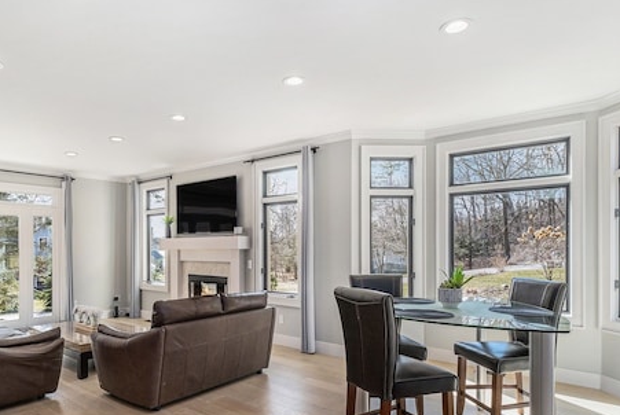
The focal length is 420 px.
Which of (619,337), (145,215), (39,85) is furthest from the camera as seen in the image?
(145,215)

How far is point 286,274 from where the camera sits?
5762mm

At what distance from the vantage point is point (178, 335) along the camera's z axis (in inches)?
130

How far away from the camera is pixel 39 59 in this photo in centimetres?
290

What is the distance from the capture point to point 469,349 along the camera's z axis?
325 cm

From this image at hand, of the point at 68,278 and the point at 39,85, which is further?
the point at 68,278

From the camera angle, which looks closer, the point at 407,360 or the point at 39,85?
the point at 407,360

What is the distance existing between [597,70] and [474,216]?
5.93 feet

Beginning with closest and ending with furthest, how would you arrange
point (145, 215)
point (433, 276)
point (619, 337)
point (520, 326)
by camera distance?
point (520, 326) → point (619, 337) → point (433, 276) → point (145, 215)

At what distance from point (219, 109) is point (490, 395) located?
370 cm

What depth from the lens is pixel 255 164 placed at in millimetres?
6034

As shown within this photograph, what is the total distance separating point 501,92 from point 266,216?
326cm

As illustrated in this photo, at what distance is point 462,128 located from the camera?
16.5ft

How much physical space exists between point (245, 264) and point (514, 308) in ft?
12.3

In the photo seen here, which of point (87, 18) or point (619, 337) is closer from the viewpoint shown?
point (87, 18)

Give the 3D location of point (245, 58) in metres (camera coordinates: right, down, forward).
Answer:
(-0.48, -1.07, 3.07)

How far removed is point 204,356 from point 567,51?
3.68m

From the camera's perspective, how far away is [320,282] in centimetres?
536

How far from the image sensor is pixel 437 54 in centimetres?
319

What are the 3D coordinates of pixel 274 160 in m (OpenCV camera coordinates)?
(-0.52, -0.65, 5.84)

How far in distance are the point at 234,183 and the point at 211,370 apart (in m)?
3.17

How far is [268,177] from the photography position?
605 cm

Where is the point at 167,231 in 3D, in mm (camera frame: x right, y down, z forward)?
(-2568, 430, 7157)
